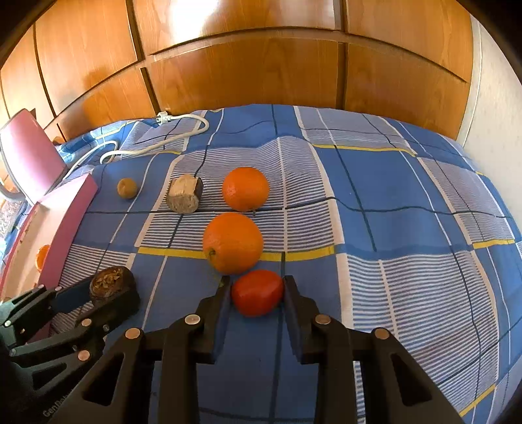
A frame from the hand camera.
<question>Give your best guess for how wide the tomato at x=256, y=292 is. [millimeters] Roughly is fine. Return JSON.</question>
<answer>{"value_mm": 31}</answer>
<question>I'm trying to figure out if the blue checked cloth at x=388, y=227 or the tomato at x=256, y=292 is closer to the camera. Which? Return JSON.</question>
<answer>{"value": "tomato"}</answer>
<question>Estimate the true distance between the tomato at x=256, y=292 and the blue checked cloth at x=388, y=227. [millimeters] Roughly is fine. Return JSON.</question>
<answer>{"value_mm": 125}</answer>
